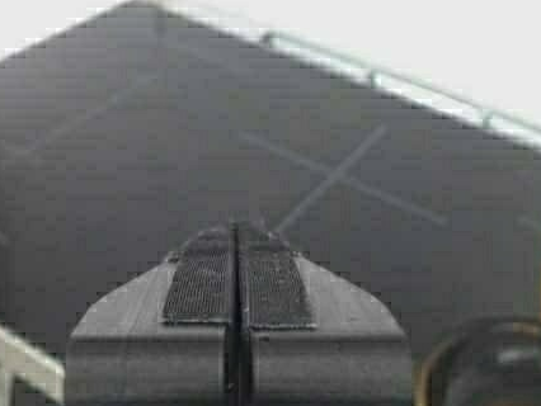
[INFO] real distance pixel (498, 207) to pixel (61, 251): 42.8 cm
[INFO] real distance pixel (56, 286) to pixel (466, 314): 34.1 cm
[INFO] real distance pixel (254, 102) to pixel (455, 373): 41.1 cm
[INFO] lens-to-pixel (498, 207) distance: 84.9 cm
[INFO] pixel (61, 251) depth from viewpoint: 70.9 cm
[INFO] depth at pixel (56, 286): 67.5 cm
